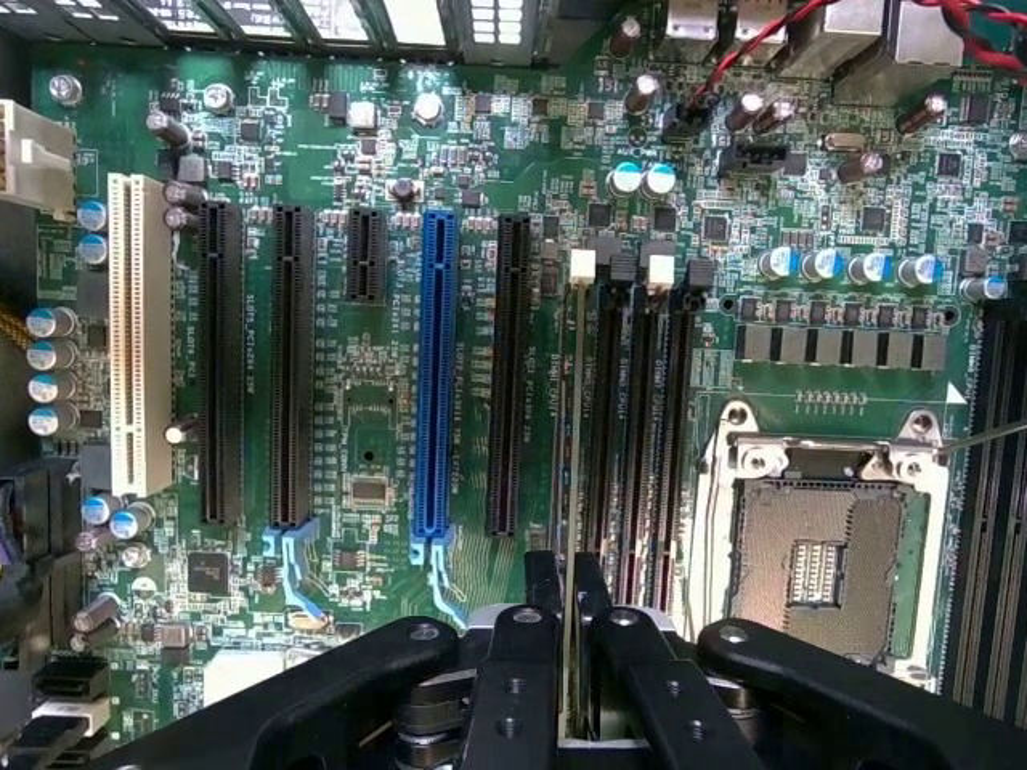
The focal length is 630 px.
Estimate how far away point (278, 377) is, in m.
0.175
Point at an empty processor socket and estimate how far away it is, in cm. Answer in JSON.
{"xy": [820, 554], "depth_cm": 18.9}
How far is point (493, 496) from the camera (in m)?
0.179
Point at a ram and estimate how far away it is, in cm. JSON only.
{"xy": [567, 449], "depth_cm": 18.5}
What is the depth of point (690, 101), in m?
0.160
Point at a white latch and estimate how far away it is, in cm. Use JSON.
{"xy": [580, 268], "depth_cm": 16.3}
